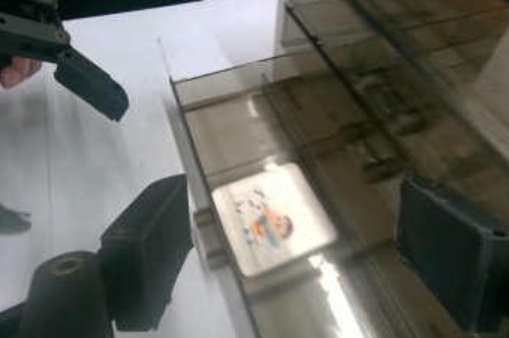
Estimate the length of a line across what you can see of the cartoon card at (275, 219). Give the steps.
Physical size ~ 5.7 cm
Edges: (256, 175), (292, 259)
Size in pixels = sqrt((292 - 256)**2 + (259 - 175)**2) = 91 px
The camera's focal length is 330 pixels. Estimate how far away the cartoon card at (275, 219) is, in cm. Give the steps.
Depth = focal length * physical size / size in pixels = 330 * 5.7 / 91 = 20.7 cm
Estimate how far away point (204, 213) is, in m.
0.174
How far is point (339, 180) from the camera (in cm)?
20.9
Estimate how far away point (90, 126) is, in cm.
22.8
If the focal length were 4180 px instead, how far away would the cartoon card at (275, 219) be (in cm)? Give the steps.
Depth = focal length * physical size / size in pixels = 4180 * 5.7 / 91 = 261.8 cm
